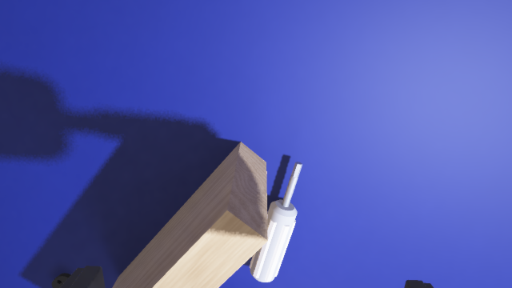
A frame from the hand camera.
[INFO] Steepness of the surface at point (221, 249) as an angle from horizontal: 0°
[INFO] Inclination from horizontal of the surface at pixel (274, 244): 9°
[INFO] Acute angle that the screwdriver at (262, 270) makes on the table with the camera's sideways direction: 75°
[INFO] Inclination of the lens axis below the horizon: 70°
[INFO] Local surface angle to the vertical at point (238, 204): 0°
